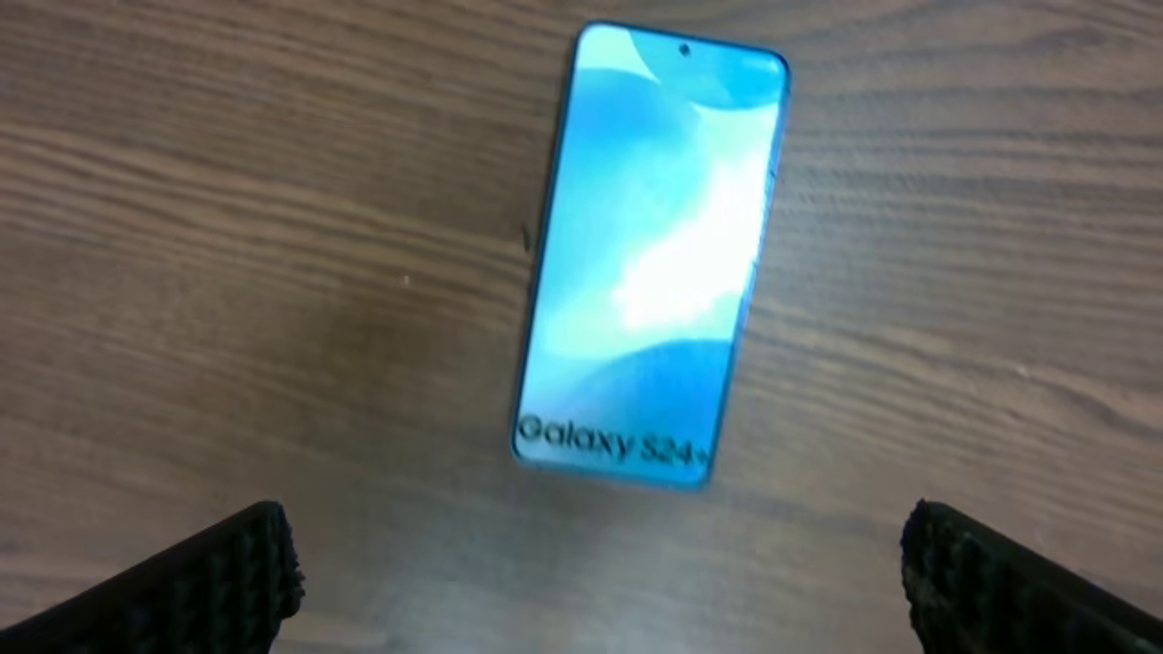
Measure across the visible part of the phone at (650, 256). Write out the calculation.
Physical size ≈ 7.5 cm
Edges: (541, 238), (753, 274)
Size in the image = √((753 − 541)² + (274 − 238)²) = 215 px
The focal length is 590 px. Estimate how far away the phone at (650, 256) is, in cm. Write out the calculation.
Depth = focal length × physical size ÷ size in the image = 590 × 7.5 ÷ 215 = 20.6 cm
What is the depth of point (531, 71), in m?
0.21
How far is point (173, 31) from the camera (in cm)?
20.9
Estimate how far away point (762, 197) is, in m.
0.20
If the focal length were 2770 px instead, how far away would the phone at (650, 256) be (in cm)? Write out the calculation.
Depth = focal length × physical size ÷ size in the image = 2770 × 7.5 ÷ 215 = 96.6 cm
